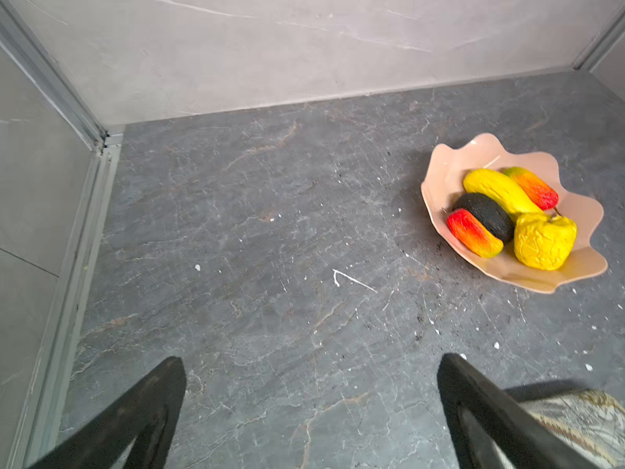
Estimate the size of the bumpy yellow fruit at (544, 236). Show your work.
Real size ≈ 6.7 cm
Edge pixels: (539, 268), (548, 217)
Size in the image = √((548 − 539)² + (268 − 217)²) = 52 px
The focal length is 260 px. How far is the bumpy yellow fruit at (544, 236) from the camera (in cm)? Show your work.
Distance = focal length × real size ÷ size in the image = 260 × 6.7 ÷ 52 = 33.5 cm
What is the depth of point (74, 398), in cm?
31.4
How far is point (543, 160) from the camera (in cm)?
42.0
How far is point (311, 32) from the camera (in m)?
0.496
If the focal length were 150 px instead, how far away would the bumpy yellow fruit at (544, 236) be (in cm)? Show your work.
Distance = focal length × real size ÷ size in the image = 150 × 6.7 ÷ 52 = 19.3 cm
